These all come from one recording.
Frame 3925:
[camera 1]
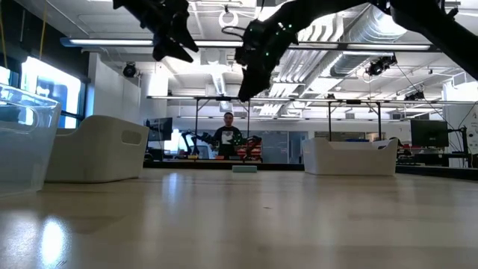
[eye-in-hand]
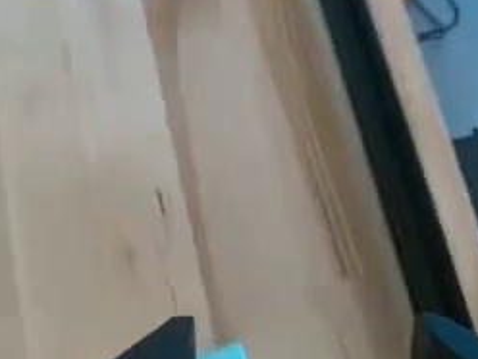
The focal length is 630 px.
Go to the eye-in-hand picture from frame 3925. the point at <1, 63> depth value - 34.6 centimeters
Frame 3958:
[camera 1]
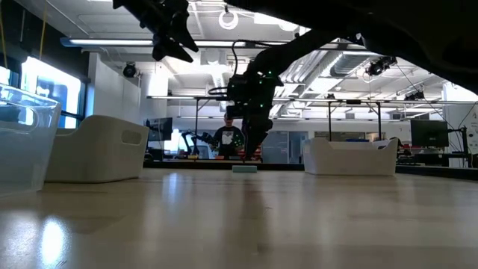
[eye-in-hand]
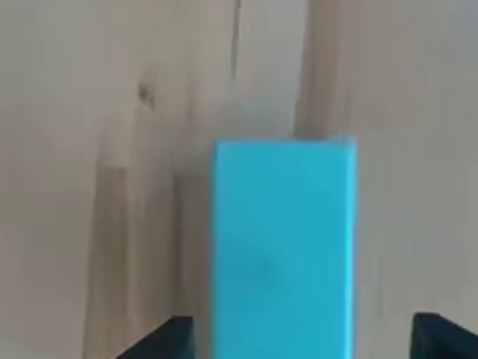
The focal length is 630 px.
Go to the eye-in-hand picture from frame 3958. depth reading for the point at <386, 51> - 14.4 centimeters
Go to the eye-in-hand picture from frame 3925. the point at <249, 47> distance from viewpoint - 34.7 centimeters
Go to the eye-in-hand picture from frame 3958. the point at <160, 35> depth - 14.4 centimeters
